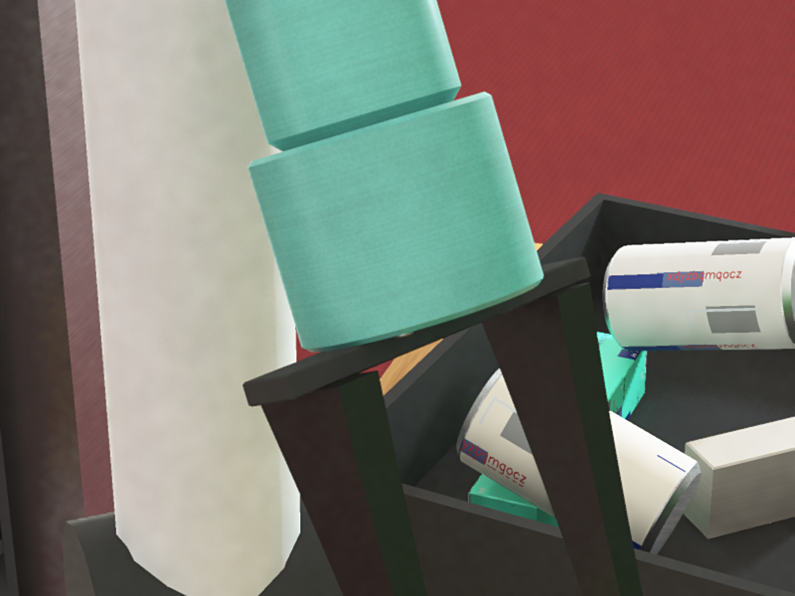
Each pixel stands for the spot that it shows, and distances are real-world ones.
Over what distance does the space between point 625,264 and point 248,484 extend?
18.67 inches

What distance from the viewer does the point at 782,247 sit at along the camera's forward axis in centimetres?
121.3

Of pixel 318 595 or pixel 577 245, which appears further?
pixel 577 245

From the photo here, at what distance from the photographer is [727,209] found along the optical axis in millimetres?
3751

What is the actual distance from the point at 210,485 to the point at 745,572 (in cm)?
41.9

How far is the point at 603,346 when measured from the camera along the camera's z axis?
1299mm

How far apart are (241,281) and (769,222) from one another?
2.999 metres

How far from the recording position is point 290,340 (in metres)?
0.836

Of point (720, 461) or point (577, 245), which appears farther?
point (577, 245)

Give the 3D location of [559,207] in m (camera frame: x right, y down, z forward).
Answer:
(0.298, -0.167, 3.764)

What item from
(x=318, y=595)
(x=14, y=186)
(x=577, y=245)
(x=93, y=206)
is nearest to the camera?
(x=93, y=206)

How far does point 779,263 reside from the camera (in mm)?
1205

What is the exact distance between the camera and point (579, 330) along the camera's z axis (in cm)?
52.5

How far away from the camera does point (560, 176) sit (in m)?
3.886

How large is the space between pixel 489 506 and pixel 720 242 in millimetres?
230

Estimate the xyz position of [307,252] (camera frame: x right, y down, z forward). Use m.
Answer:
(-0.021, -0.011, 0.483)

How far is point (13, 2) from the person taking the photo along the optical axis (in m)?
2.099

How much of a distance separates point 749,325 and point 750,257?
0.132ft

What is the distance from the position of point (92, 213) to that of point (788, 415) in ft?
2.042

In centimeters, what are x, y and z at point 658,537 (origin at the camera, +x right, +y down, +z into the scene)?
(13.9, 12.8, 109.8)

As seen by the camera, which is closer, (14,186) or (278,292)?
(278,292)

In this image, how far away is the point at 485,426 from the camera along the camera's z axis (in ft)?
3.660

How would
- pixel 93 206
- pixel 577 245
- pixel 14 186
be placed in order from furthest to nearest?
pixel 14 186 > pixel 577 245 > pixel 93 206
